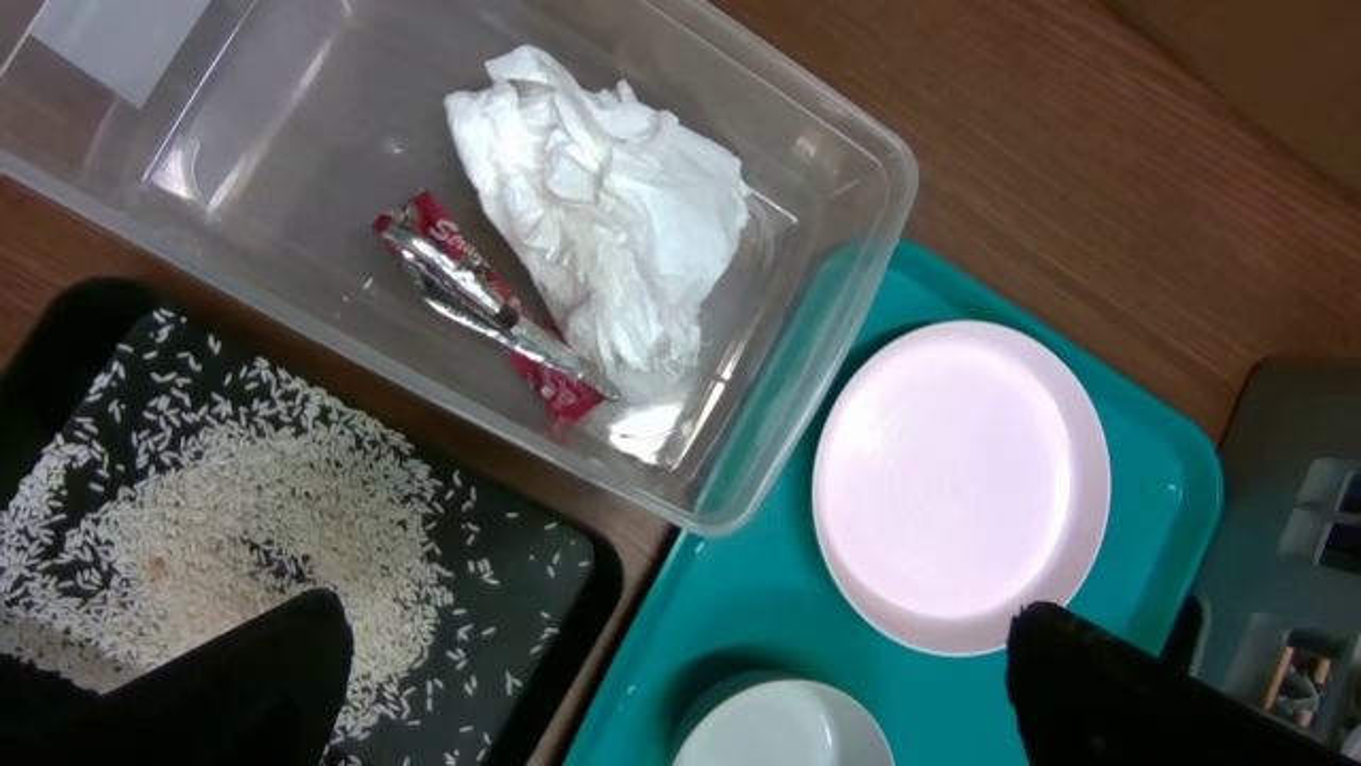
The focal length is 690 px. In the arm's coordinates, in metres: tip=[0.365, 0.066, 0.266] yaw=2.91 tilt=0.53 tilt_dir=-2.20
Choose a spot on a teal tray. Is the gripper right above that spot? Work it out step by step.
Teal tray: at (745, 609)
Spot straight below the gripper: (580, 484)
Offset right in the picture ~ 0.097 m
Offset up in the picture ~ -0.081 m
Picture right, in the arm's axes = (cos(yaw), sin(yaw)) = (cos(2.91), sin(2.91)) = (-0.973, 0.230)
Picture up, in the arm's axes = (-sin(yaw), cos(yaw)) = (-0.230, -0.973)
Move = offset right * picture right + offset up * picture up = 0.097 * (-0.973, 0.230) + (-0.081) * (-0.230, -0.973) = (-0.076, 0.101) m
Target = tip + move = (0.365, 0.066) + (-0.076, 0.101) = (0.289, 0.167) m
Distance to move = sqrt((-0.076)**2 + 0.101**2) = 0.126 m
Lined up (within 0.02 m)? 0.126 >= 0.02, so no
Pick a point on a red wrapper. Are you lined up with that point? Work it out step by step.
Red wrapper: at (568, 396)
Spot straight below the gripper: (580, 484)
Offset right in the picture ~ -0.001 m
Offset up in the picture ~ 0.034 m
Picture right, in the arm's axes = (cos(yaw), sin(yaw)) = (cos(2.91), sin(2.91)) = (-0.973, 0.230)
Picture up, in the arm's axes = (-sin(yaw), cos(yaw)) = (-0.230, -0.973)
Move = offset right * picture right + offset up * picture up = -0.001 * (-0.973, 0.230) + 0.034 * (-0.230, -0.973) = (-0.007, -0.033) m
Target = tip + move = (0.365, 0.066) + (-0.007, -0.033) = (0.358, 0.033) m
Distance to move = sqrt((-0.007)**2 + (-0.033)**2) = 0.034 m
Lined up (within 0.02 m)? 0.034 >= 0.02, so no
